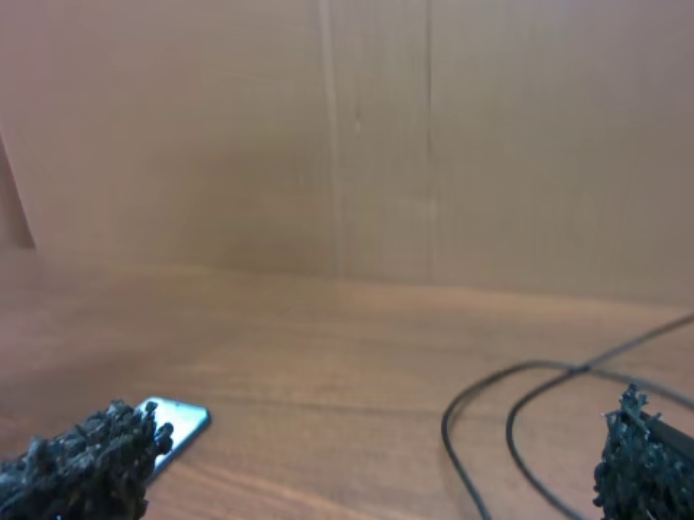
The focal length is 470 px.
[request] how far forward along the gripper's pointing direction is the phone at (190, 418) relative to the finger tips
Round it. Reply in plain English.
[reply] Still 25 centimeters.
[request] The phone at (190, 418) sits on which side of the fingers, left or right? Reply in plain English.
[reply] Left, that's it.
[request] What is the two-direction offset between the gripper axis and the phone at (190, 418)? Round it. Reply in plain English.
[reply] It's 17 centimeters to the left and 23 centimeters down in the gripper's frame.
